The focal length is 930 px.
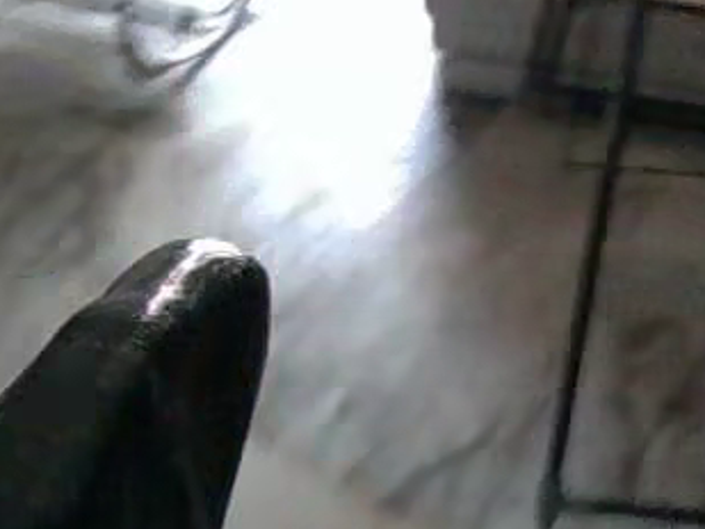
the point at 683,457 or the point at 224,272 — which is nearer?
the point at 224,272

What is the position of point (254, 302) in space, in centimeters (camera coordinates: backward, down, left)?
(-10.1, 0.4, 1.0)

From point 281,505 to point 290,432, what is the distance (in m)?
0.084

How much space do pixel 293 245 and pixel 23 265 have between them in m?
0.301

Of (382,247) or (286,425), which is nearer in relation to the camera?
(286,425)

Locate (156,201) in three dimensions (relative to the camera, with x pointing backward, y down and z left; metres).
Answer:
(-1.226, -0.080, 0.243)

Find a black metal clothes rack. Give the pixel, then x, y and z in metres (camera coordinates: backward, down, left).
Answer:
(624, 106), at (-0.731, -0.130, -0.221)

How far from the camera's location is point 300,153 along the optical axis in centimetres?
132.6

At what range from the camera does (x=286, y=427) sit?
0.959m

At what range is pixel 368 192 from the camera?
126.6cm

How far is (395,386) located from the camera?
1005 millimetres

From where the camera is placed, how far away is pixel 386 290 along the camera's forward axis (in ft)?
3.670

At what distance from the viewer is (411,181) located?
1290 mm

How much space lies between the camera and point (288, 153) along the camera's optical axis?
1.323 meters

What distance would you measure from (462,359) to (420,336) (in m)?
0.056

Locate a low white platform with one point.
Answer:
[681, 14]

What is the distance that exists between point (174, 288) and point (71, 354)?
0.045ft

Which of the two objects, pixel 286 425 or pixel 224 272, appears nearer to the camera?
pixel 224 272

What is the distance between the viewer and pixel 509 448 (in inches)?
37.22
